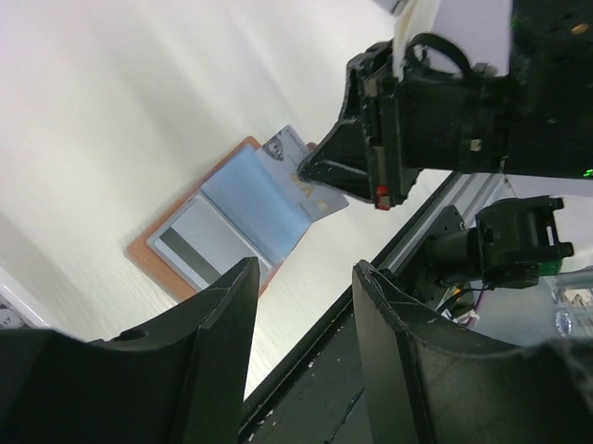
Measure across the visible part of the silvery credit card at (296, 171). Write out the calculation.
True size ~ 8.6 cm
Edge pixels: (271, 138), (329, 215)
Size in pixels = sqrt((329 - 271)**2 + (215 - 138)**2) = 96 px
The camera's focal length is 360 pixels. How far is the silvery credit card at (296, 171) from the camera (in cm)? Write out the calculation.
Depth = focal length * true size / size in pixels = 360 * 8.6 / 96 = 32.2 cm
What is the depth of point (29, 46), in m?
0.253
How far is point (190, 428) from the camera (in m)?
0.073
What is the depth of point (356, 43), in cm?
49.3
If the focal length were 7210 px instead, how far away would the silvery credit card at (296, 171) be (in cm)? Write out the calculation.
Depth = focal length * true size / size in pixels = 7210 * 8.6 / 96 = 645.9 cm
